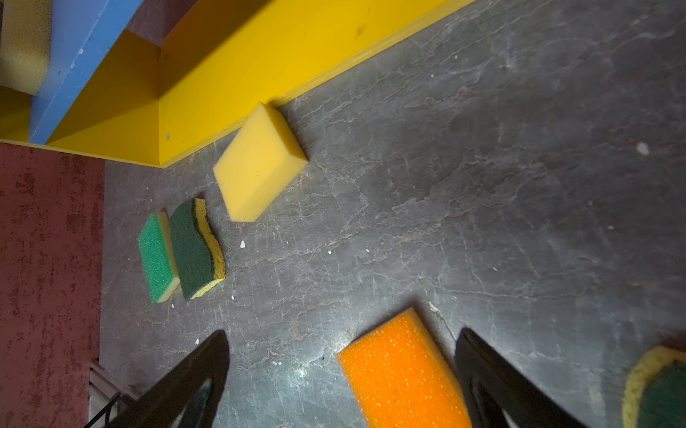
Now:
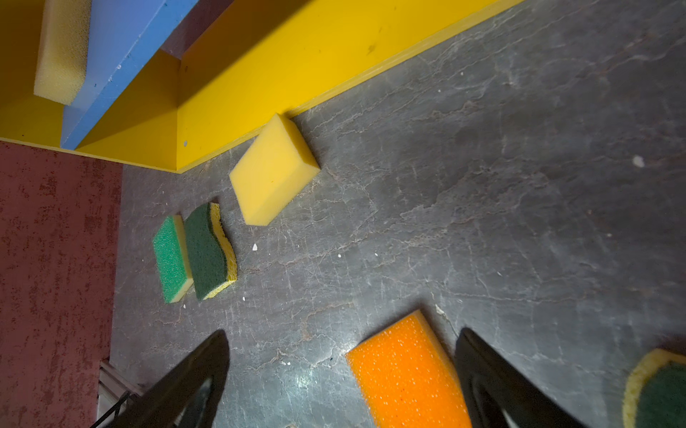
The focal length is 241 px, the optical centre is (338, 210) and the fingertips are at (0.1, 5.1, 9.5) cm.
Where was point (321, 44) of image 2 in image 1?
[306, 27]
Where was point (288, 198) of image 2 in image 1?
[275, 192]
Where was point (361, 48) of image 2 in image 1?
[348, 31]
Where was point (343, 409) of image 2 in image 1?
[335, 409]
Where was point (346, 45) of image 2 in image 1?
[332, 27]
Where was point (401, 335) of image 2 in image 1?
[393, 335]
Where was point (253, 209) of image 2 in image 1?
[239, 205]
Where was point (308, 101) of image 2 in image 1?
[294, 89]
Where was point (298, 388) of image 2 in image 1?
[290, 388]
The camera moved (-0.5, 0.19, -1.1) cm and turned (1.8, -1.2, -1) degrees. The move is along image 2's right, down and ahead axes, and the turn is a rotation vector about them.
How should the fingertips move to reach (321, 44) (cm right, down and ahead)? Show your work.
In image 1: (306, 27)
Lens distortion: small
Without the rotation = (306, 27) rotated by (-1.8, 1.2, 1) degrees = (315, 39)
Disparity in x = 315 − 321 = -6 px, too small to triangulate
Depth ≈ 25.0 cm
Right of the camera ≈ -1.8 cm
Down from the camera ≈ -16.0 cm
Offset = (right, down, depth) − fingertips = (-1.8, -16.0, 25.0) − (0.1, 5.1, 9.5) = (-1.9, -21.1, 15.5) cm
Is that point where the fingertips would close? no
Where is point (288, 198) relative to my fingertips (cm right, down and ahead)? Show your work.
In image 1: (275, 192)
Lens distortion: small
Without the rotation = (275, 192) rotated by (-1.8, 1.2, 1) degrees = (281, 199)
Disparity in x = 281 − 288 = -7 px, too small to triangulate
Depth ≈ 26.4 cm
Right of the camera = (x − centre x) × depth / focal length = (288 − 338) × 26.4 / 241 = -5.5 cm
Down from the camera = (y − centre y) × depth / focal length = (198 − 210) × 26.4 / 241 = -1.3 cm
Offset = (right, down, depth) − fingertips = (-5.5, -1.3, 26.4) − (0.1, 5.1, 9.5) = (-5.6, -6.4, 16.9) cm
Is that point where the fingertips would close? no
